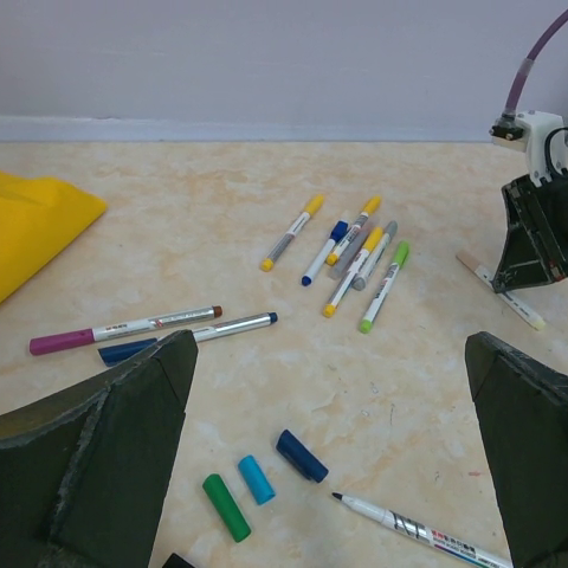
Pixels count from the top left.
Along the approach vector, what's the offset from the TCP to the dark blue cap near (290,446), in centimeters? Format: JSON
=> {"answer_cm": 3.8}
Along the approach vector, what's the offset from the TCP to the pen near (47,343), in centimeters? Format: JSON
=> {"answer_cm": 9.9}
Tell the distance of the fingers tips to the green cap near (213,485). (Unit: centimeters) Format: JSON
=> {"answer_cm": 18.6}
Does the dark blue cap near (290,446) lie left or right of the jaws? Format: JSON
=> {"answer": "left"}
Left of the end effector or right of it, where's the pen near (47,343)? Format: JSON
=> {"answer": "left"}
